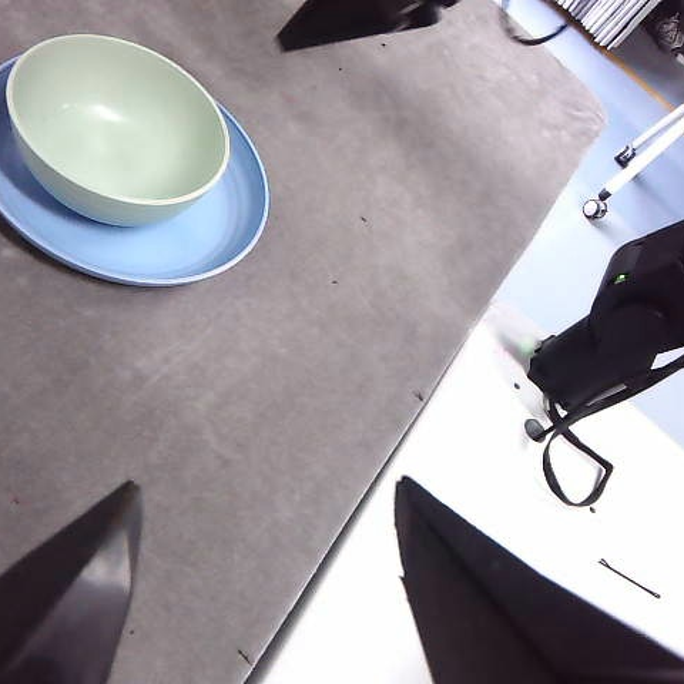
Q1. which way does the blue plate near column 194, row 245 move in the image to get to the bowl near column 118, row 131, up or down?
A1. up

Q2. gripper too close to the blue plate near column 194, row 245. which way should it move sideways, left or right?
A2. right

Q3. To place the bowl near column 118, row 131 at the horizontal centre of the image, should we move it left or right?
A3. right

